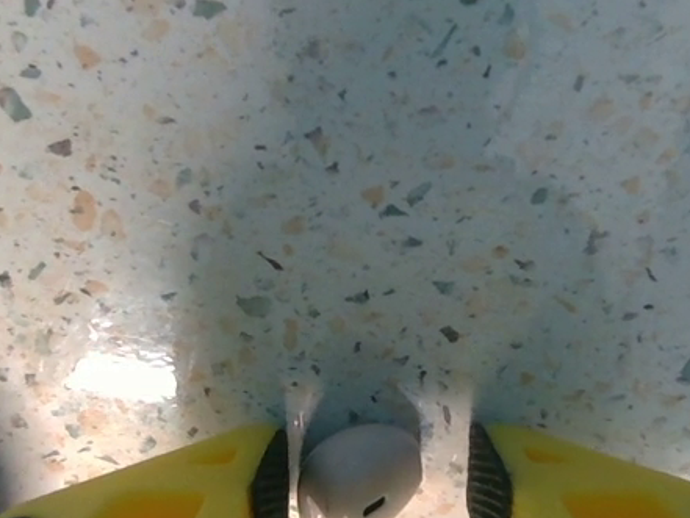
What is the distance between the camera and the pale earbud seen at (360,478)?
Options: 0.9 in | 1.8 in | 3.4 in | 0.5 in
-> 3.4 in
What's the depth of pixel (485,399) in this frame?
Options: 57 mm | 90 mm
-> 90 mm
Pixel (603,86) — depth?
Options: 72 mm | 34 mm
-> 72 mm
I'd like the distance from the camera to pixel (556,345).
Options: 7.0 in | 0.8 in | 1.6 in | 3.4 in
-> 3.4 in
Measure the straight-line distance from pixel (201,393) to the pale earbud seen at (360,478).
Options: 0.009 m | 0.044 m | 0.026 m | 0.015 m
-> 0.026 m
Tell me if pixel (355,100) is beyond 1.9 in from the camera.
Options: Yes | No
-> Yes
